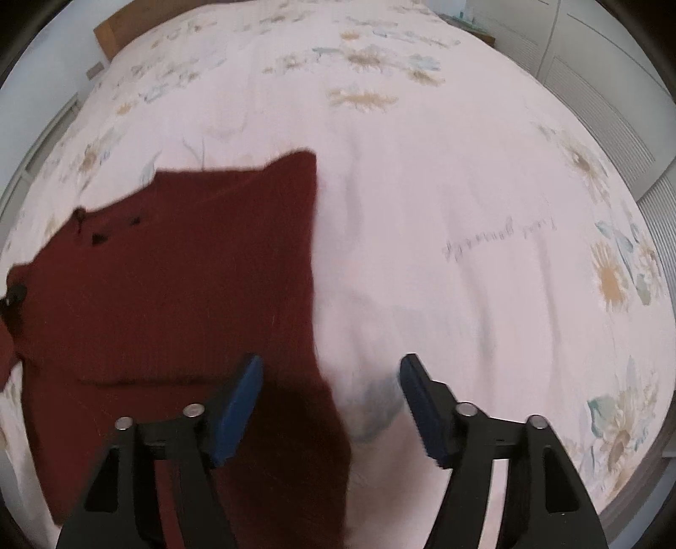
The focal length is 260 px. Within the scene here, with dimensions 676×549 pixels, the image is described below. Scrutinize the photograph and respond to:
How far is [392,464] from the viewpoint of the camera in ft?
0.46

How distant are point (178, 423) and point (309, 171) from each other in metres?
0.18

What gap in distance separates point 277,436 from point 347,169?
212 millimetres

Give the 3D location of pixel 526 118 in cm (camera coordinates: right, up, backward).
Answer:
(28.3, 25.2, -24.2)

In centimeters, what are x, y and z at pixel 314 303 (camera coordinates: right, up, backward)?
(-1.3, -1.0, -17.7)

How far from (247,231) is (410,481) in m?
0.21

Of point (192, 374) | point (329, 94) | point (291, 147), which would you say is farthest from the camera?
point (329, 94)

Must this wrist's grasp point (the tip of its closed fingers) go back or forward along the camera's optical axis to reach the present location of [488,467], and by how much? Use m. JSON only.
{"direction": "back", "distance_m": 0.081}

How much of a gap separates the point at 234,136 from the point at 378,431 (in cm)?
31.3

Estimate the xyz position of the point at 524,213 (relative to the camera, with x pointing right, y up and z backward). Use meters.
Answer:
(0.179, 0.071, -0.190)

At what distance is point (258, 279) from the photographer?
0.548 ft

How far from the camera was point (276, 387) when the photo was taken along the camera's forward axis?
147mm

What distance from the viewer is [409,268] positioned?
0.18 metres

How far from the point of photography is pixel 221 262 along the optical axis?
174 millimetres

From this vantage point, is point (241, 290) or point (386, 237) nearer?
point (241, 290)

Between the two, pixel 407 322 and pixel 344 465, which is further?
pixel 407 322

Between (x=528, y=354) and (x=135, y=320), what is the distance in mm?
312

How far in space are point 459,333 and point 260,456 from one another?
15.4 cm

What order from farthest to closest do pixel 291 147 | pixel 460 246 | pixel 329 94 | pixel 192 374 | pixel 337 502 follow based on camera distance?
pixel 329 94, pixel 291 147, pixel 460 246, pixel 192 374, pixel 337 502

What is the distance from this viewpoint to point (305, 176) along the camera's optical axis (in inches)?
7.23

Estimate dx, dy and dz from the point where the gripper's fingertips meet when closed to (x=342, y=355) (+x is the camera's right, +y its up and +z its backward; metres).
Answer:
(0.004, -0.006, -0.036)

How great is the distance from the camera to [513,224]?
0.19 meters

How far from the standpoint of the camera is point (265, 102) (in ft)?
0.87

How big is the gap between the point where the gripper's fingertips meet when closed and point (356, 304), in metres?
0.05

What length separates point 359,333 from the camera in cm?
16.8

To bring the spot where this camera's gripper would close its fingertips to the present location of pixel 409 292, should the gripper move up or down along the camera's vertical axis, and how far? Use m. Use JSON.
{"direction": "up", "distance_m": 0.034}

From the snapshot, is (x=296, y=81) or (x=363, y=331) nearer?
(x=363, y=331)
